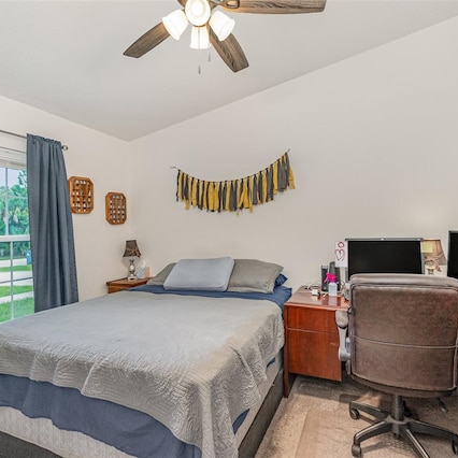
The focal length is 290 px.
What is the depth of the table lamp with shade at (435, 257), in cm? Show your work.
Endpoints: (430, 239), (437, 275)
Real span ~ 29.0 cm
Span in pixels = sqrt((437 - 430)**2 + (275 - 239)**2) = 37 px
Depth = focal length * real span / span in pixels = 290 * 29.0 / 37 = 227.3 cm
